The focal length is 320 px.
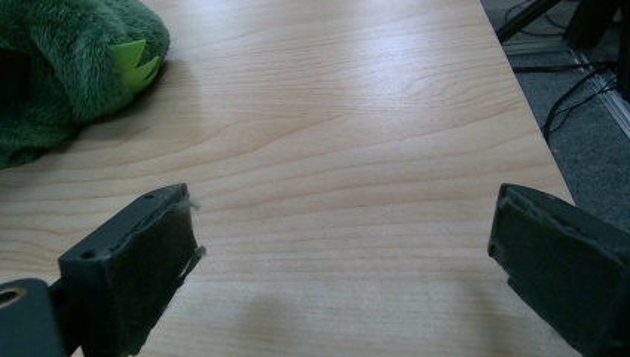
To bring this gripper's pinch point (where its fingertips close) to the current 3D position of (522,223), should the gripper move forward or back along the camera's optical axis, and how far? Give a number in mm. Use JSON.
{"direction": "back", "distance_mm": 35}

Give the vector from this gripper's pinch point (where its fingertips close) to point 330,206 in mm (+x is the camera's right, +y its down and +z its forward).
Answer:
(-2, 5, 22)

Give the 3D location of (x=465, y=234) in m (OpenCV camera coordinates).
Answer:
(0.056, 0.021, 0.118)

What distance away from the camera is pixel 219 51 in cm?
22.3

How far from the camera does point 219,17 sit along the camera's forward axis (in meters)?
0.26

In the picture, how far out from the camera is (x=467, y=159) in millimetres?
138

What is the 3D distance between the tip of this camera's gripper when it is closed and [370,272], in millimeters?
30

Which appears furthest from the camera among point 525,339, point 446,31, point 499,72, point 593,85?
point 593,85

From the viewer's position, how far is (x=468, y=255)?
0.372ft

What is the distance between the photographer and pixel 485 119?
5.90 inches

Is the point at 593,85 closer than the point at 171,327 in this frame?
No

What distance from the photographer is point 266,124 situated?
0.17m

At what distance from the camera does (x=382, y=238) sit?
12.2cm

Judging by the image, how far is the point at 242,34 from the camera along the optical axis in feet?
0.76

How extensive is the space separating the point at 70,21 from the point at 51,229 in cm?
10.0

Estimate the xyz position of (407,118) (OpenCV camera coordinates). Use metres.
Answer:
(0.046, -0.029, 0.158)

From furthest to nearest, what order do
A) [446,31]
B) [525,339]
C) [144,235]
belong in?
[446,31], [525,339], [144,235]

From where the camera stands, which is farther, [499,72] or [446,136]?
[499,72]

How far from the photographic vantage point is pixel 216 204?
0.14 m

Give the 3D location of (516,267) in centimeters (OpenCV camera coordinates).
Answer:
(5.1, 2.2, 8.1)

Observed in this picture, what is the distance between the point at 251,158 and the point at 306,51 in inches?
3.59

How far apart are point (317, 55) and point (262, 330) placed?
160 millimetres

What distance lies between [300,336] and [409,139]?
3.78 inches

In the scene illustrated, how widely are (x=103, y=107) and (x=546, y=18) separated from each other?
149.9 centimetres

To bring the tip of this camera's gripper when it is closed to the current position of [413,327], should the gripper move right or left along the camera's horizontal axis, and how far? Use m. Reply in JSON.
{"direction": "right", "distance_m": 0.023}

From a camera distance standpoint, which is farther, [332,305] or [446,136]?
[446,136]

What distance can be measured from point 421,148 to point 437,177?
1.7 centimetres
